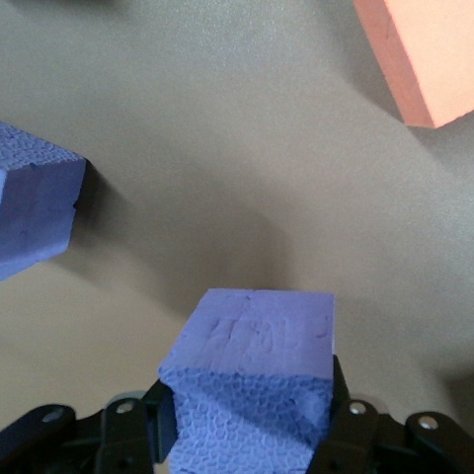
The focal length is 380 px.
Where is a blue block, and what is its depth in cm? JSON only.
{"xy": [22, 182], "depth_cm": 16.9}
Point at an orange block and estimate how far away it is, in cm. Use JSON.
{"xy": [449, 54], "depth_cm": 12.6}
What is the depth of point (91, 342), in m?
0.251
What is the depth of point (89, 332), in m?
0.249
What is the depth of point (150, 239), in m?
0.223
